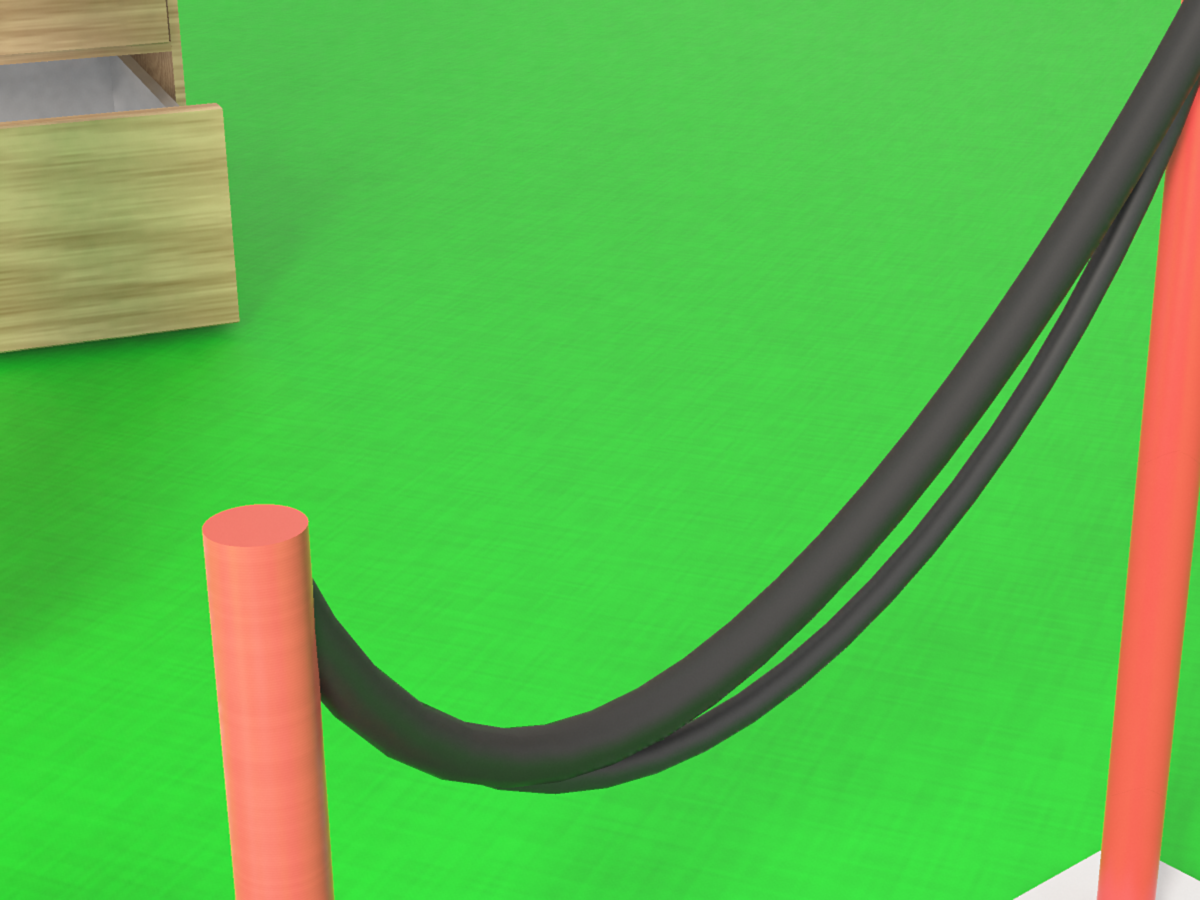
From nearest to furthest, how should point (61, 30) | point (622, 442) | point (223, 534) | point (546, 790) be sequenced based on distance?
point (223, 534)
point (546, 790)
point (622, 442)
point (61, 30)

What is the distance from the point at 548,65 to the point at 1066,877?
1.314 metres

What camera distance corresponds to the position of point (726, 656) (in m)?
0.433

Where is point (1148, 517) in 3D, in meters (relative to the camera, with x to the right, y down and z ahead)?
(0.141, 0.017, 0.527)

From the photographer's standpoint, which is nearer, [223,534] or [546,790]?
[223,534]

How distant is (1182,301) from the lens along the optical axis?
1.651 feet

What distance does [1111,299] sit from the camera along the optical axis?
1.171 meters

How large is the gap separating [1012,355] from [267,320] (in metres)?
0.745

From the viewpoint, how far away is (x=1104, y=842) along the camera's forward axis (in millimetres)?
568

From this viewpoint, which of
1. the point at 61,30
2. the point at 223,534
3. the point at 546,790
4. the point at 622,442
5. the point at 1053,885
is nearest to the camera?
the point at 223,534

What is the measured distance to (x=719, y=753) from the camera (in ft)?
2.306

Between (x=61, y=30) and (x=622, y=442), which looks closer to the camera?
(x=622, y=442)

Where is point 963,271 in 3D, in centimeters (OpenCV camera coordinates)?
(21.8, -10.7, 122.5)

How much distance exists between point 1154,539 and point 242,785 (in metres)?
0.267

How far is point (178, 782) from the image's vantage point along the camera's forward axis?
2.260 ft

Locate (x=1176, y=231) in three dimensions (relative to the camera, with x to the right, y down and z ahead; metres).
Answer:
(0.141, -0.053, 0.499)

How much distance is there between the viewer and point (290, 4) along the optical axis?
2.132 metres

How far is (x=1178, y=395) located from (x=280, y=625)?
261 millimetres

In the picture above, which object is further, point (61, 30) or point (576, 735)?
point (61, 30)

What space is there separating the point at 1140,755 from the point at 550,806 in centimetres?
20.6

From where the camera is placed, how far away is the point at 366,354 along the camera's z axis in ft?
3.594

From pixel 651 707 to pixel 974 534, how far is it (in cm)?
47.2

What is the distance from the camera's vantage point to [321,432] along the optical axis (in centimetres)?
98.9
